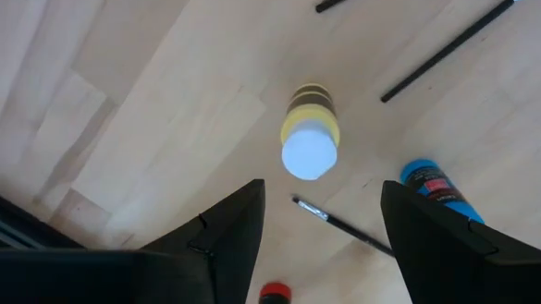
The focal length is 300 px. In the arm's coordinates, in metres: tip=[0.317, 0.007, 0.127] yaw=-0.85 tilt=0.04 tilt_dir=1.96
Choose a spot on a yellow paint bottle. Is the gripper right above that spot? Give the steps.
Yellow paint bottle: at (310, 142)
Where the gripper would land: (319, 155)
Gap right in the picture ≈ -0.005 m
Gap up in the picture ≈ 0.007 m
Picture right, in the arm's axes = (cos(yaw), sin(yaw)) = (cos(-0.85), sin(-0.85)) = (0.660, -0.751)
Picture up, in the arm's axes = (-sin(yaw), cos(yaw)) = (0.751, 0.660)
Move = gap right × picture right + gap up × picture up = -0.005 × (0.660, -0.751) + 0.007 × (0.751, 0.660) = (0.002, 0.008) m
Goal = tip + move = (0.317, 0.007) + (0.002, 0.008) = (0.319, 0.015) m
Distance to move = √(0.002² + 0.008²) = 0.008 m
Lined up (within 0.02 m)? 0.008 < 0.02, so yes
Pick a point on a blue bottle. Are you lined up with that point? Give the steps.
Blue bottle: at (437, 189)
Where the gripper would land: (319, 155)
Gap right in the picture ≈ 0.084 m
Gap up in the picture ≈ -0.046 m
Picture right, in the arm's axes = (cos(yaw), sin(yaw)) = (cos(-0.85), sin(-0.85)) = (0.660, -0.751)
Picture up, in the arm's axes = (-sin(yaw), cos(yaw)) = (0.751, 0.660)
Move = gap right × picture right + gap up × picture up = 0.084 × (0.660, -0.751) + (-0.046) × (0.751, 0.660) = (0.021, -0.093) m
Goal = tip + move = (0.317, 0.007) + (0.021, -0.093) = (0.338, -0.086) m
Distance to move = √(0.021² + (-0.093)²) = 0.095 m
Lined up (within 0.02 m)? 0.095 ≥ 0.02, so no
